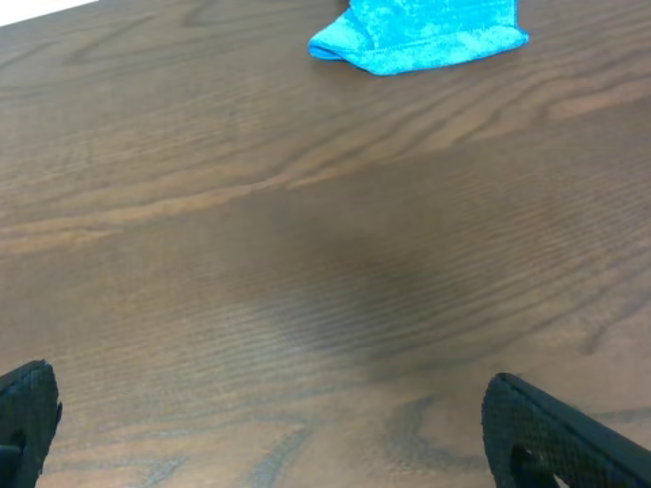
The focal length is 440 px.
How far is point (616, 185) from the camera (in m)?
0.324
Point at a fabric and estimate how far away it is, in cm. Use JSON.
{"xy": [395, 35], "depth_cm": 40.7}
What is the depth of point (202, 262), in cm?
33.8
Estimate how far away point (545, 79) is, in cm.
38.3
